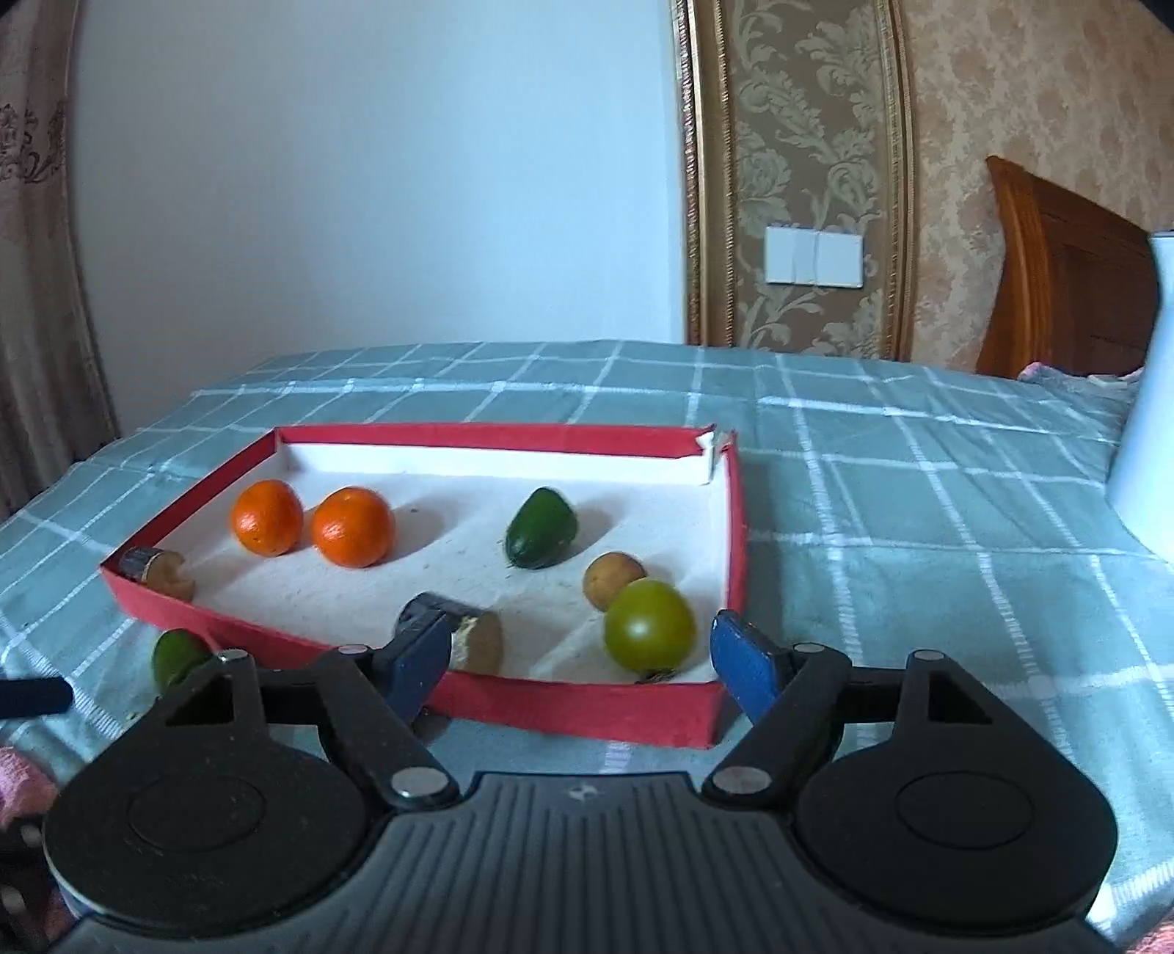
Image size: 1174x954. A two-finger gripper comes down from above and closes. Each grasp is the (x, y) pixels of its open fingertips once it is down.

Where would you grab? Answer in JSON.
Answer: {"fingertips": [[501, 519], [601, 571]]}

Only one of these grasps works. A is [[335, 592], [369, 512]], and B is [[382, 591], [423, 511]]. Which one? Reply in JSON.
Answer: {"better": "A", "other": "slips"}

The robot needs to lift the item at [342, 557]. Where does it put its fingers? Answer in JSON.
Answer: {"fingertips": [[308, 551], [410, 542]]}

